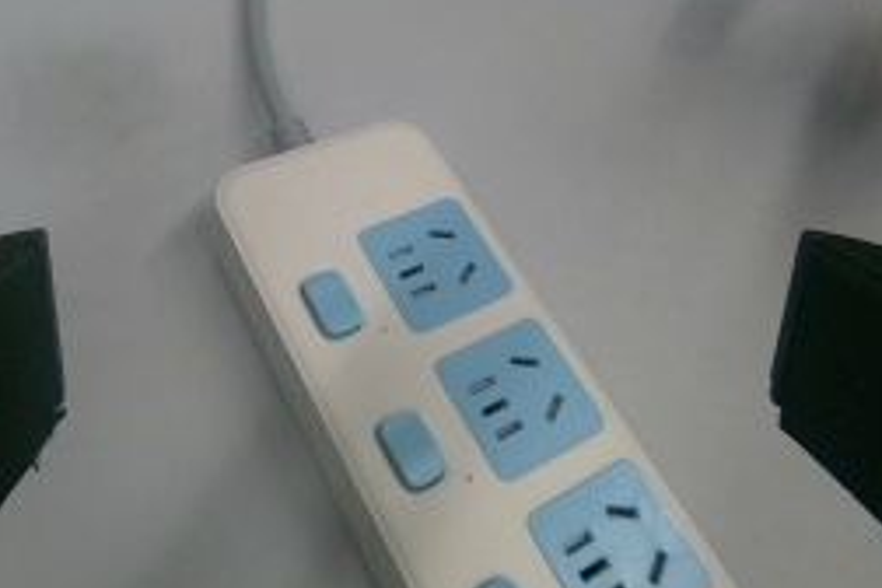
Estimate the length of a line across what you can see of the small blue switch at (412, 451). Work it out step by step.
Actual span ≈ 1.7 cm
Edge pixels: (393, 414), (428, 483)
Span in pixels = sqrt((428 - 393)^2 + (483 - 414)^2) = 77 px
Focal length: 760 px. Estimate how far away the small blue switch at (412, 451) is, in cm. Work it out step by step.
Depth = focal length * actual span / span in pixels = 760 * 1.7 / 77 = 16.8 cm
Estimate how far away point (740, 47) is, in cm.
32.6
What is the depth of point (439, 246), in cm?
21.2
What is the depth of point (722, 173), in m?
0.28
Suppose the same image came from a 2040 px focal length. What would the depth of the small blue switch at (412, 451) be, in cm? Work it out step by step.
Depth = focal length * actual span / span in pixels = 2040 * 1.7 / 77 = 45.0 cm
